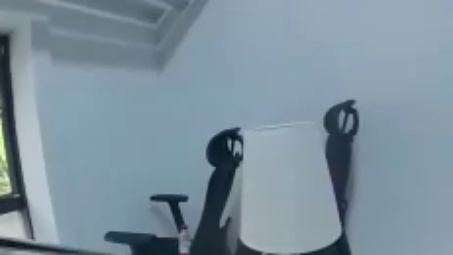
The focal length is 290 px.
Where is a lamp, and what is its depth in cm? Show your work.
Pixel: (291, 216)
Opposite edges: (242, 208), (336, 208)
Span in pixels = 336 - 242 = 94 px
Real span ~ 13.5 cm
Depth = focal length * real span / span in pixels = 290 * 13.5 / 94 = 41.6 cm
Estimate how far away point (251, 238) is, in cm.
41.0
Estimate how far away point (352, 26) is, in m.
1.35
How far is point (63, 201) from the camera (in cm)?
133.8
